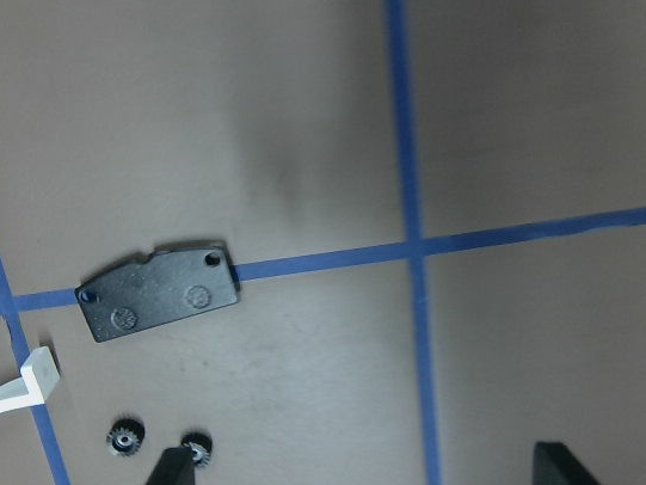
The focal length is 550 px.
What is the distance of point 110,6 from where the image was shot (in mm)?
288

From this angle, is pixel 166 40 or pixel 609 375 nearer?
pixel 166 40

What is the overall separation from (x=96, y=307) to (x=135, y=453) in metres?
0.104

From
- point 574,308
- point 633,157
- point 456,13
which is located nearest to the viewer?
point 456,13

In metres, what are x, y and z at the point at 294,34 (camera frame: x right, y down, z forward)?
(-0.015, -0.109, 0.292)

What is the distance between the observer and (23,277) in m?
0.325

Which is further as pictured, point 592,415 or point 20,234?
point 592,415

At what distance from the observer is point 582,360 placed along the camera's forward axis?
13.52 inches

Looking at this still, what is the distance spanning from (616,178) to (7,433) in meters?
0.405

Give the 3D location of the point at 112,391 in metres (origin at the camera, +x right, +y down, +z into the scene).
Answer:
(-0.133, 0.094, 0.346)

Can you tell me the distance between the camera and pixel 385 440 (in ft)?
1.168

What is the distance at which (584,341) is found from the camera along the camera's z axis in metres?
0.340

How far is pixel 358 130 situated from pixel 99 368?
0.214 metres

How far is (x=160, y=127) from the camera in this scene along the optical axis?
0.304 meters

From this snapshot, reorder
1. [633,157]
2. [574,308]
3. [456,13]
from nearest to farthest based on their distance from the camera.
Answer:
[456,13]
[633,157]
[574,308]

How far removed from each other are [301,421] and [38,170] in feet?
0.710

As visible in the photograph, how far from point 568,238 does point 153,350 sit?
0.844 ft

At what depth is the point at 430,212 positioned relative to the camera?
1.044 feet

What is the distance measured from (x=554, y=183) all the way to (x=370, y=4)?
0.141m

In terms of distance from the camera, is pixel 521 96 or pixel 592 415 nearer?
pixel 521 96

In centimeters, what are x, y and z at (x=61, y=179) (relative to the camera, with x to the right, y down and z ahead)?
(-14.7, -3.5, 31.0)

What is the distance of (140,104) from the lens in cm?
30.1

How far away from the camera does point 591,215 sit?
320 mm
